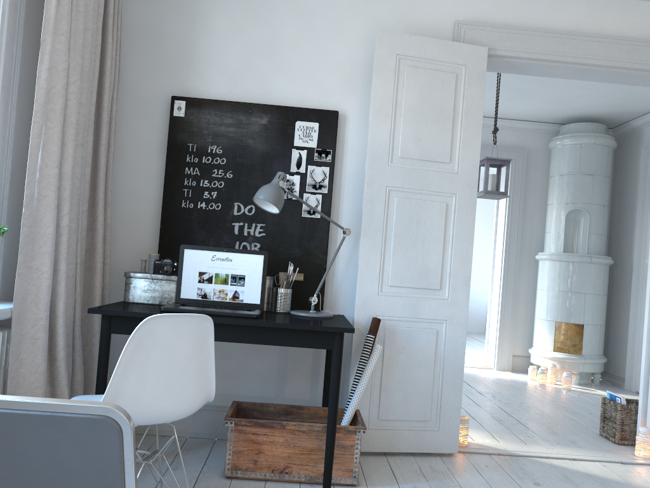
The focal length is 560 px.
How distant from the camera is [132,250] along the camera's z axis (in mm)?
3206

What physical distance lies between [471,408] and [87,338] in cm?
291

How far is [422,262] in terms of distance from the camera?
124 inches

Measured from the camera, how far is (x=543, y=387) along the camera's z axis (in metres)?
5.49

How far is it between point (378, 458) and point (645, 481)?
144cm

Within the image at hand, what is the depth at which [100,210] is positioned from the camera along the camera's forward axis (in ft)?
9.47

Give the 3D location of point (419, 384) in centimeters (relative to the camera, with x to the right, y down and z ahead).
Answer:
(53, 73, 315)

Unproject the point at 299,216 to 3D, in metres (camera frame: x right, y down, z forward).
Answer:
(-0.14, -0.21, 3.19)

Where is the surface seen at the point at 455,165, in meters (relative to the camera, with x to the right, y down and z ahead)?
(0.74, -0.51, 3.20)

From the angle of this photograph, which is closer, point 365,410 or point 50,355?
point 50,355

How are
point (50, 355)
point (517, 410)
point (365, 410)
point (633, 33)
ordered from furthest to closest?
point (517, 410)
point (633, 33)
point (365, 410)
point (50, 355)

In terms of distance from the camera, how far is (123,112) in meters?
3.22

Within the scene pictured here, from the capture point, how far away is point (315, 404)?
324 centimetres

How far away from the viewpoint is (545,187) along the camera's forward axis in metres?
6.41

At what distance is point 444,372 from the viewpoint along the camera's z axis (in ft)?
10.4

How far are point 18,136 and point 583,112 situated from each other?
5.32 m

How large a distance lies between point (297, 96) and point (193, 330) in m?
1.77

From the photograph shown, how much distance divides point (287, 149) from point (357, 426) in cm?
155

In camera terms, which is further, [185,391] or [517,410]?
[517,410]

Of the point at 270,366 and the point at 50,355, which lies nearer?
the point at 50,355

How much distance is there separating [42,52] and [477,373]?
5089 millimetres

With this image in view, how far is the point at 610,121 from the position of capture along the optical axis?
6087mm

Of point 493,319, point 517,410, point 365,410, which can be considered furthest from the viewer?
point 493,319
